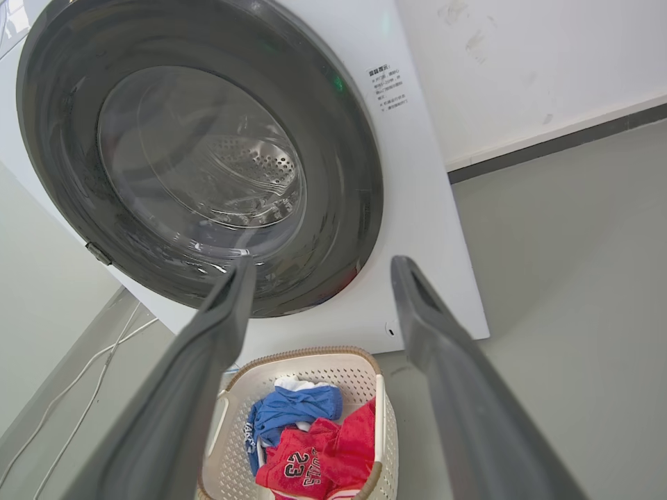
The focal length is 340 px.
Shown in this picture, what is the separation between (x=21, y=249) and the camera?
1.070 m

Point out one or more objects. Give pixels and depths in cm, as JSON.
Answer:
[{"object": "door", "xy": [63, 139], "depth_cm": 42.2}]

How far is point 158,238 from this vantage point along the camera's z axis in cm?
55.7

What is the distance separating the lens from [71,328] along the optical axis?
3.893 ft

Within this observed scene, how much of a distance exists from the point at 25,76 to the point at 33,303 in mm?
1038

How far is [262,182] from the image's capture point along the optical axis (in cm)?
50.7

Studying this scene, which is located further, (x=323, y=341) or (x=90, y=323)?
(x=90, y=323)

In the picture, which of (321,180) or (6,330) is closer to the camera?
(321,180)

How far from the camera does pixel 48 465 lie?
882 mm

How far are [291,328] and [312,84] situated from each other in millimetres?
460

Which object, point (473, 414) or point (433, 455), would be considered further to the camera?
point (433, 455)

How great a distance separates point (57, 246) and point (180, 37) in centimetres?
121.3

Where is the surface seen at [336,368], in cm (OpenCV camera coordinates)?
(0.4, 21.0, 61.1)

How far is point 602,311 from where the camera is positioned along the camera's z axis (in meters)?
0.607

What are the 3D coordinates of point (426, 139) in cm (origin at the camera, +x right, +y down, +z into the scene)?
(10.7, -12.9, 40.2)

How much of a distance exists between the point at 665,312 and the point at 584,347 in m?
0.141

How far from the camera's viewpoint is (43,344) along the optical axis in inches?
43.15

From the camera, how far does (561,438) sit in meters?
0.495
